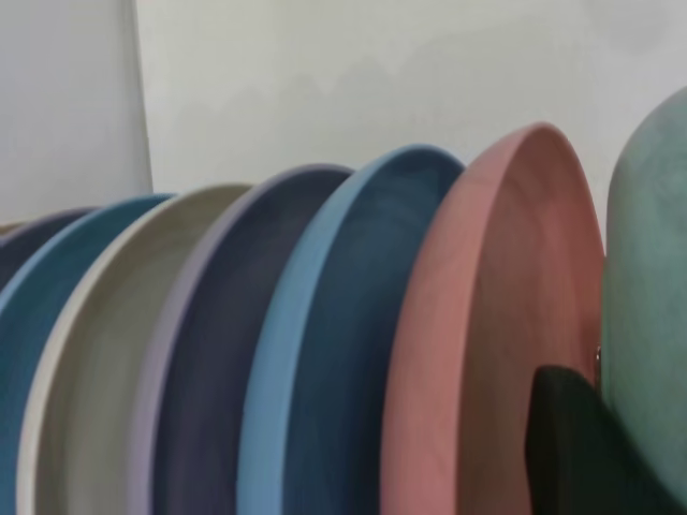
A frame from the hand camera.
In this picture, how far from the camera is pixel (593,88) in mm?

311mm

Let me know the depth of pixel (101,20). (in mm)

454mm

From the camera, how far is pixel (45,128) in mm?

426mm

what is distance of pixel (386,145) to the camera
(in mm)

360mm

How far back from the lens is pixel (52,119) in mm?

430mm

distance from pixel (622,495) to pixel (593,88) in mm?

263mm

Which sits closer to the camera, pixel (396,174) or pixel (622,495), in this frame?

pixel (622,495)

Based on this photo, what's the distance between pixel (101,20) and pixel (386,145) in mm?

236mm

